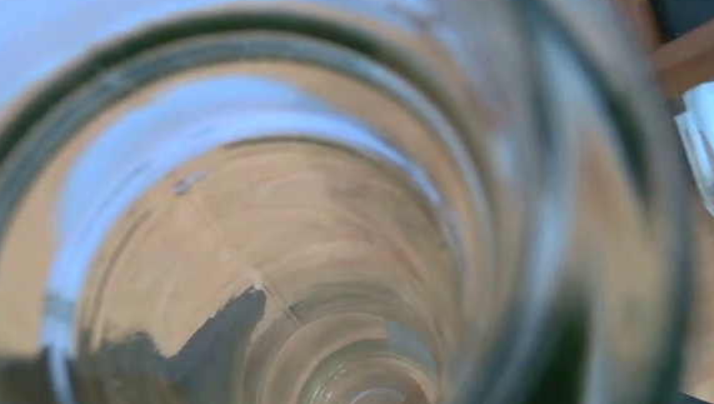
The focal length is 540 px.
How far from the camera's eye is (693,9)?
0.647 feet

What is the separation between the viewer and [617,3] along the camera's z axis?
209 mm

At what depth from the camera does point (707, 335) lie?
0.30 metres

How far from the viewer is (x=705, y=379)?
11.53 inches
